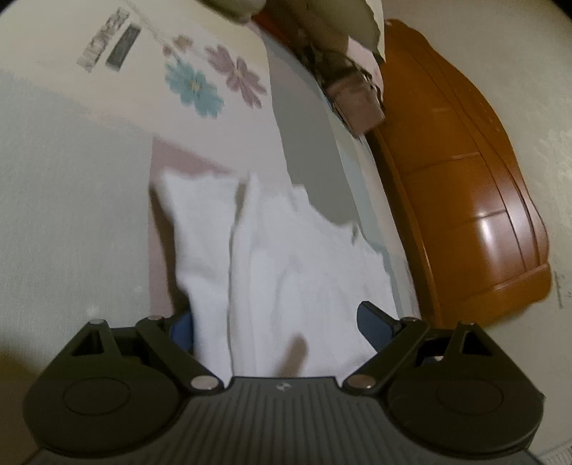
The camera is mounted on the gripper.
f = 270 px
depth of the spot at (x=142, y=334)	8.0 centimeters
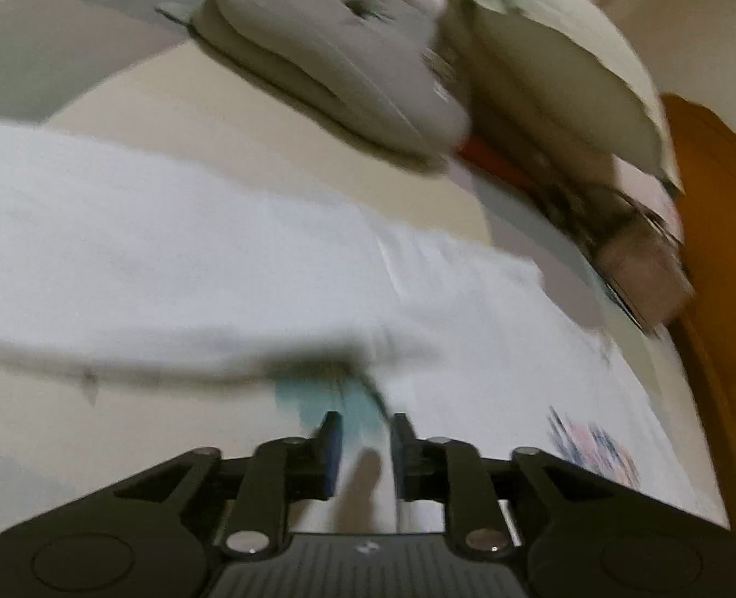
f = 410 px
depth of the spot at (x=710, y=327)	71.1 centimeters
